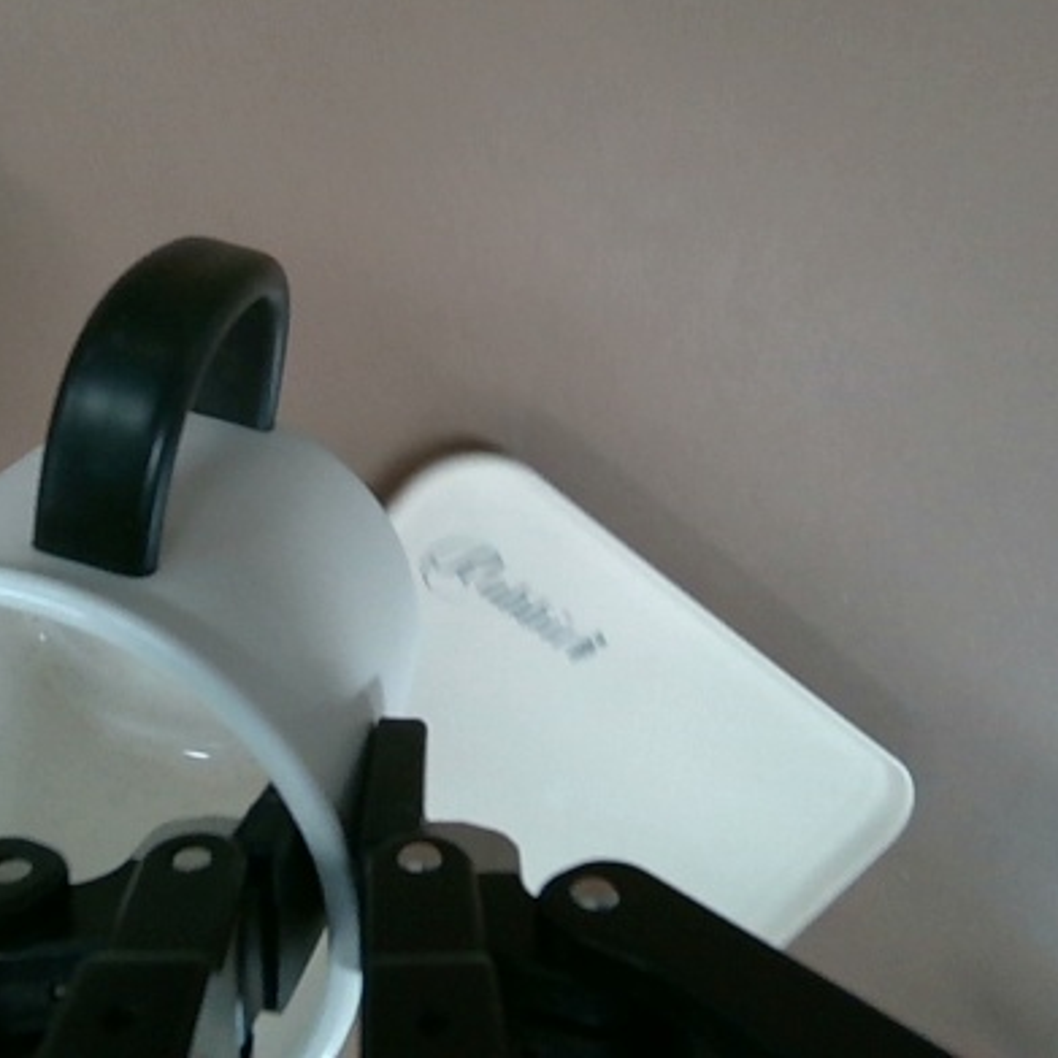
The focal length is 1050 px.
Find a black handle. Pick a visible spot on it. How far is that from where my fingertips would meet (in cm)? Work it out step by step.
Where the fingertips would meet: pixel (354, 816), depth ≈ 16.4 cm
Black handle: pixel (185, 334), depth ≈ 13.2 cm
Ahead = object depth − fingertip depth = 13.2 − 16.4 = -3.2 cm
Right of the fingertips ≈ -1.9 cm
Down from the fingertips ≈ -7.3 cm
Straight-line distance = √(ahead² + right² + down²) = √((-3.2)² + (-1.9)² + (-7.3)²) = 8.2 cm
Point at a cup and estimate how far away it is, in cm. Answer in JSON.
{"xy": [155, 626], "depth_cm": 12.6}
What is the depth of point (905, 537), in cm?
44.8
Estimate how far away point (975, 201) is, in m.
0.400
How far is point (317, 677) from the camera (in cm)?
14.1
